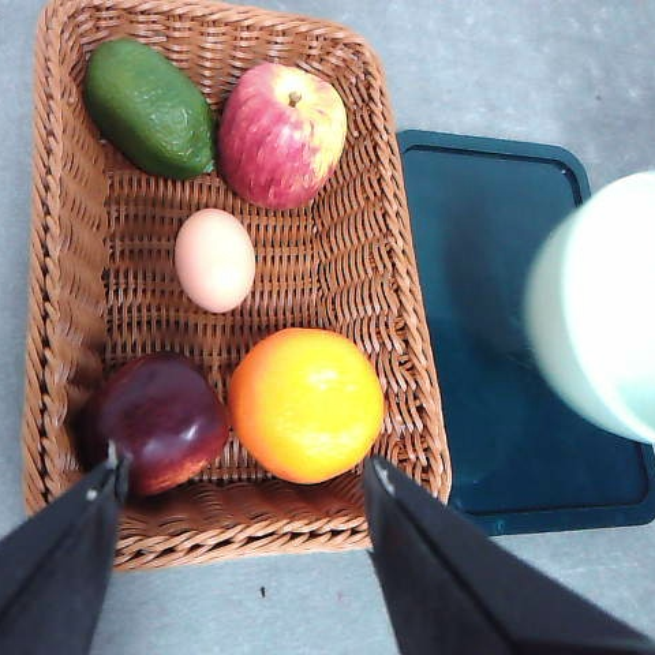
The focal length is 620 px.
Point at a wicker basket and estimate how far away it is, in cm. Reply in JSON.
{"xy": [63, 246], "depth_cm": 29.9}
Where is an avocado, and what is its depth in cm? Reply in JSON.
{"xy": [149, 108], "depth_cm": 32.8}
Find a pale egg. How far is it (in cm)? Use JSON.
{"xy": [216, 261], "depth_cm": 32.2}
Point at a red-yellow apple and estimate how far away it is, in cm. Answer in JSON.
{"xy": [281, 133], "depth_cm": 32.2}
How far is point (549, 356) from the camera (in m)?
0.319
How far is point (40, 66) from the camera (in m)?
0.315
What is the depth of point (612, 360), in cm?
37.0
